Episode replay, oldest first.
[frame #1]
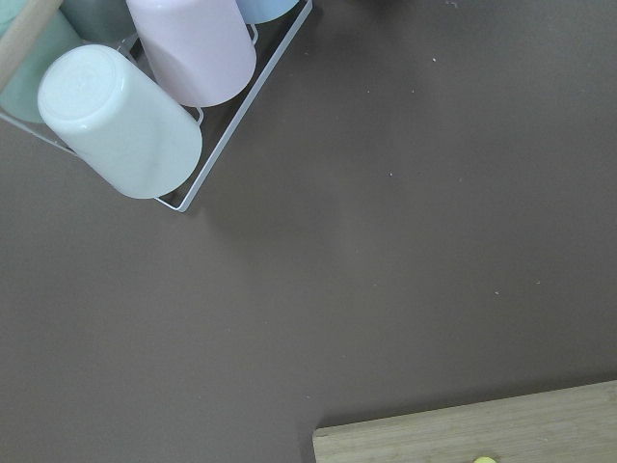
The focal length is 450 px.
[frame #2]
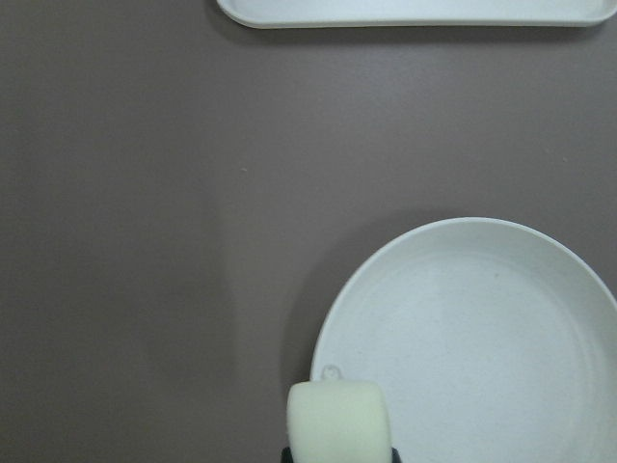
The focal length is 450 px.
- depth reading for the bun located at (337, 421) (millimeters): 127
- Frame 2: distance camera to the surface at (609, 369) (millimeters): 273
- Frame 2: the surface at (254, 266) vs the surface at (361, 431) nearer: surface at (361, 431)
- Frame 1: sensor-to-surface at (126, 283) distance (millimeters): 399
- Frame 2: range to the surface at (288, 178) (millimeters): 290
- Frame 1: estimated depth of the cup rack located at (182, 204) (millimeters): 395
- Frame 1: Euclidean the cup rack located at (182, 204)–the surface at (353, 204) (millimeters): 150
